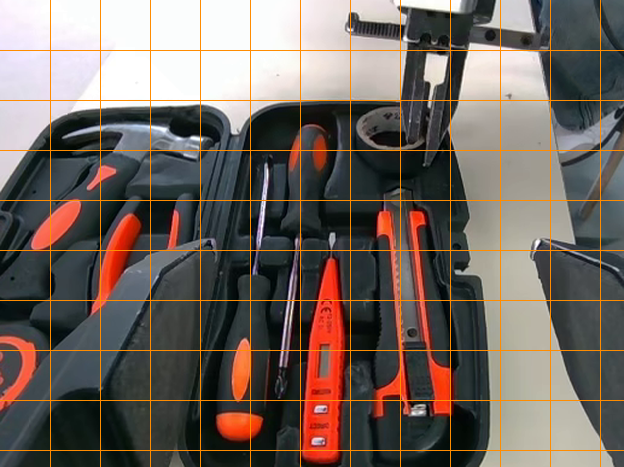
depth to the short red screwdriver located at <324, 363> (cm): 22.0
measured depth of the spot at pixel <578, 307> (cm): 8.3
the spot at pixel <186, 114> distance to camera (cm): 31.4
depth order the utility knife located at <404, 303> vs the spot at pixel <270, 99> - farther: spot at pixel <270, 99>
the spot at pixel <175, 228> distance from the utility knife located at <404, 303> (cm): 12.8
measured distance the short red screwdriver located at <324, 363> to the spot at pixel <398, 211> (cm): 9.4
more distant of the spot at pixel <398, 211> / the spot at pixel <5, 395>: spot at pixel <398, 211>
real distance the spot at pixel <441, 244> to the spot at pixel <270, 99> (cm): 18.8
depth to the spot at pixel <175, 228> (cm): 26.2
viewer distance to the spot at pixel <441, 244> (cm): 25.1
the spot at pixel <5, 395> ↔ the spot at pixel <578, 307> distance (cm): 23.2
